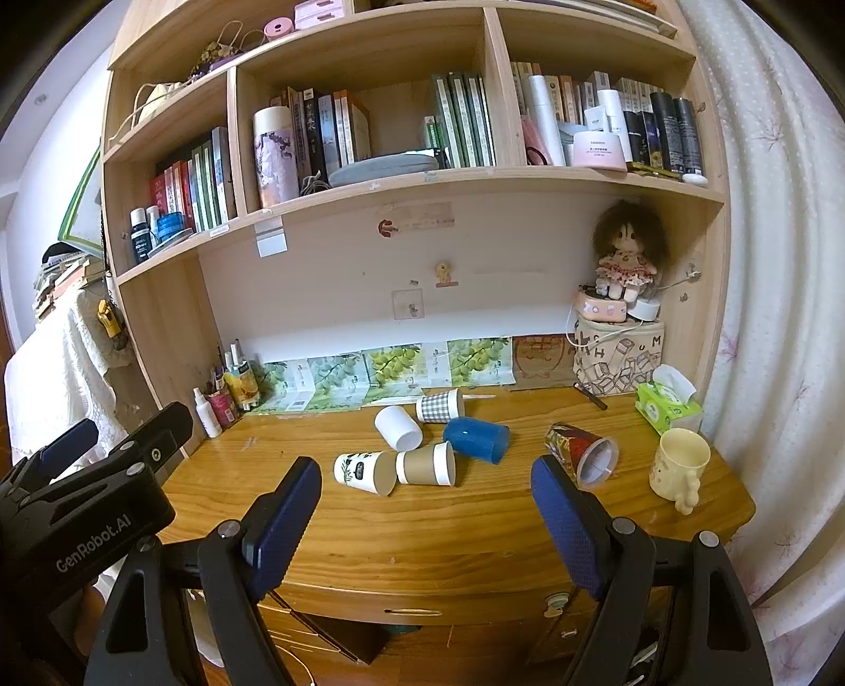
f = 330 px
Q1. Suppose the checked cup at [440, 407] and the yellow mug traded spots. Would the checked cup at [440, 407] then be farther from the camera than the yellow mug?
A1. No

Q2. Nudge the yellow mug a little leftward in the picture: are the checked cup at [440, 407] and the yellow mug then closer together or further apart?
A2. Closer together

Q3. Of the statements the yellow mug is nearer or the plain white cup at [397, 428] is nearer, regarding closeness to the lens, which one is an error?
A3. The plain white cup is nearer

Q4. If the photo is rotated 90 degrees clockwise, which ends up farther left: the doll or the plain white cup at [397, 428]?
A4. The plain white cup

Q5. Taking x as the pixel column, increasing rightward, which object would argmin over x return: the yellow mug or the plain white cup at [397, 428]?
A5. The plain white cup

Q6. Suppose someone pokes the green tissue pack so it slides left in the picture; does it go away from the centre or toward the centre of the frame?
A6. Toward the centre

